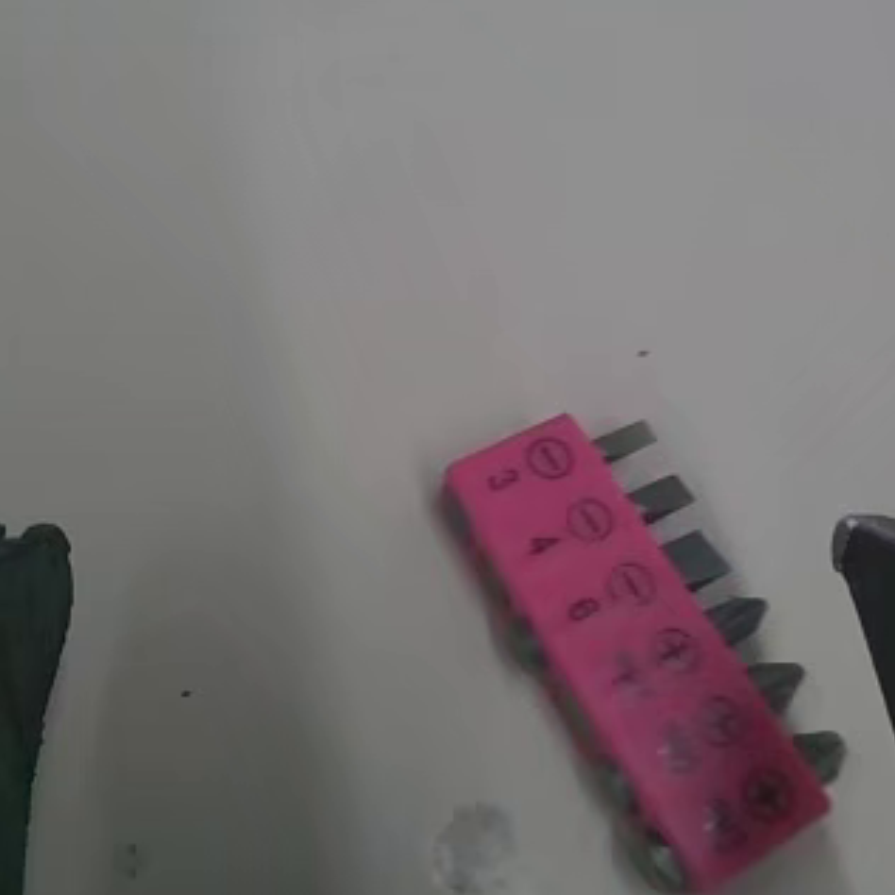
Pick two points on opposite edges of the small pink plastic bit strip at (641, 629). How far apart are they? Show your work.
Physical size ≈ 4.6 cm
Endpoints: (527, 431), (769, 850)
Size in the image = √((769 - 527)² + (850 - 431)²) = 484 px
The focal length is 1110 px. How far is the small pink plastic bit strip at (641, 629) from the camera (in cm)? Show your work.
Depth = focal length × physical size / size in the image = 1110 × 4.6 / 484 = 10.5 cm
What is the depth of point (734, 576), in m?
0.12
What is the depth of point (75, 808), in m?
0.10
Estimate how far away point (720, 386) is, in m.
0.13
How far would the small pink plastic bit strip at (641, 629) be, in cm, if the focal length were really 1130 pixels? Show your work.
Depth = focal length × physical size / size in the image = 1130 × 4.6 / 484 = 10.7 cm
